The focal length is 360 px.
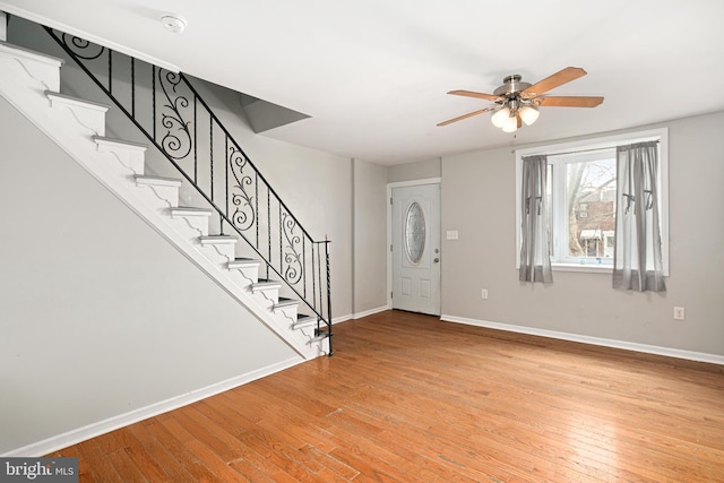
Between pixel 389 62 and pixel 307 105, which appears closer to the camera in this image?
pixel 389 62

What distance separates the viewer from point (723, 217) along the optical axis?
3.51 meters

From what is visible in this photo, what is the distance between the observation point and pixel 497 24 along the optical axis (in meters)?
2.06

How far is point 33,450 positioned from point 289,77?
116 inches

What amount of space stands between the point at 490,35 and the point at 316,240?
3492 mm

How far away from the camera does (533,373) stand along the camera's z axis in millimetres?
3359

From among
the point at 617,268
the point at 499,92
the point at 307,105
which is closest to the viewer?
the point at 499,92

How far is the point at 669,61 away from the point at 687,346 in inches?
115

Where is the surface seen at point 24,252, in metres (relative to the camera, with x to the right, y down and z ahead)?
(-1.99, 0.07, 2.10)

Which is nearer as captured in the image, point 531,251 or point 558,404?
point 558,404

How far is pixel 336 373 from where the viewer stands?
3.38m

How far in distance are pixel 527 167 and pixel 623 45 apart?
2408 mm

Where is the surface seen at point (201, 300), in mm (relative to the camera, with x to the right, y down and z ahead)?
(-1305, 480, 2904)

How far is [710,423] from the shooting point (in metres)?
2.46

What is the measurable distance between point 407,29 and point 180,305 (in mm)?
2529

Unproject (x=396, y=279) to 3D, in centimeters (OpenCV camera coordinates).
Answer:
(59, 66, 614)

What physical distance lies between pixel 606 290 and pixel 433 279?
231 centimetres

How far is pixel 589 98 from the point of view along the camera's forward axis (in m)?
2.36

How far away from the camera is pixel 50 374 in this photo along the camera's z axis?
219 centimetres

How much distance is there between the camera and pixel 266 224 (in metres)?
4.45

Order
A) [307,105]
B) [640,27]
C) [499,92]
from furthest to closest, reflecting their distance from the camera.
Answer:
1. [307,105]
2. [499,92]
3. [640,27]

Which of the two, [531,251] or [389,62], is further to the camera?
[531,251]

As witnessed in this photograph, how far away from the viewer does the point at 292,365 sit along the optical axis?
3.56 meters
